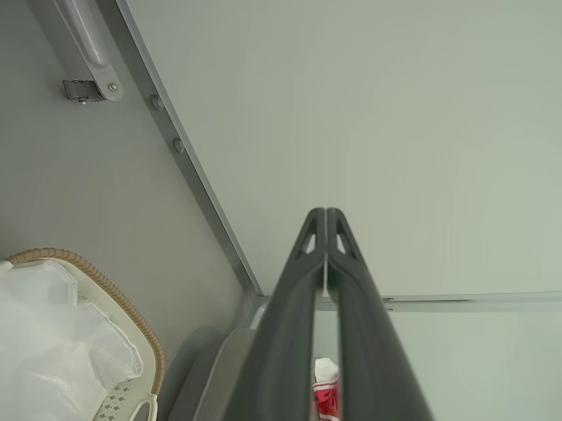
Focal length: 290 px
camera-to-spot at x=552, y=185 distance - 0.502 metres
depth at the spot at x=439, y=72 - 0.457 metres
the spot at x=24, y=110/the spot at x=220, y=50 farther from lens - The spot at x=220, y=50
the spot at x=120, y=196 camera distance - 0.609 metres
the spot at x=63, y=366 depth from viewpoint - 0.431 metres
camera-to-spot at x=40, y=339 distance - 0.407 metres
the spot at x=552, y=185–the spot at x=24, y=110 distance - 0.949 metres
